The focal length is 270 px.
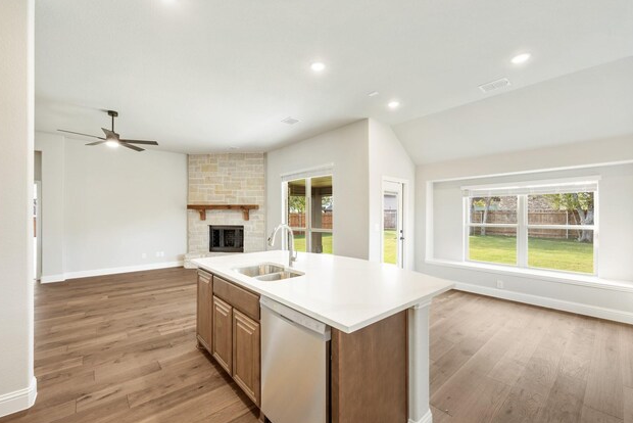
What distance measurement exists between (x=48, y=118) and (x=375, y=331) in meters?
5.61

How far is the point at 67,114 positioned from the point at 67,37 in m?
2.42

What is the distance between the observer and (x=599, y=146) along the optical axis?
3.50 m

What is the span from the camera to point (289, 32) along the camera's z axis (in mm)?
2176

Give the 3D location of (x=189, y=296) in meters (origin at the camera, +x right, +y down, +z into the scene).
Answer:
(-2.03, 1.36, 4.25)

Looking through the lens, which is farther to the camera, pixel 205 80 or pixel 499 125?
pixel 499 125

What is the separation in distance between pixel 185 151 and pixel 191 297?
3716mm

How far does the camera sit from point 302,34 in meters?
2.20

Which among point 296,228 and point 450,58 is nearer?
point 450,58

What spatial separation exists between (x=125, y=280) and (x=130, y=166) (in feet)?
8.24

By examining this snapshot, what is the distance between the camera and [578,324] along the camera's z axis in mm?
3320

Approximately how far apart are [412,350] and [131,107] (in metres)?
4.45

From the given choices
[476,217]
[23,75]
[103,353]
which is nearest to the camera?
[23,75]

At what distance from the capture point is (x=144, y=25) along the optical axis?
2082 millimetres

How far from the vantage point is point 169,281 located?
5.15 m

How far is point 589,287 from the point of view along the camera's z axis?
11.7ft

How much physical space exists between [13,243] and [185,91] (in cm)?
227

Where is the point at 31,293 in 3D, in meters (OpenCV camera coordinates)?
(-1.96, 0.56, 1.82)

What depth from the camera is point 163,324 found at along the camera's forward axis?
321 cm

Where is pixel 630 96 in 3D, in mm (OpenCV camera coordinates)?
(3383, -1241, 2923)

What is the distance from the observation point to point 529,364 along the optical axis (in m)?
2.45

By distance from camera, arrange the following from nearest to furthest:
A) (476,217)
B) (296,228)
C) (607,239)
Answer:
(607,239)
(476,217)
(296,228)

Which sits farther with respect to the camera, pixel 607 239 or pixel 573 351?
pixel 607 239
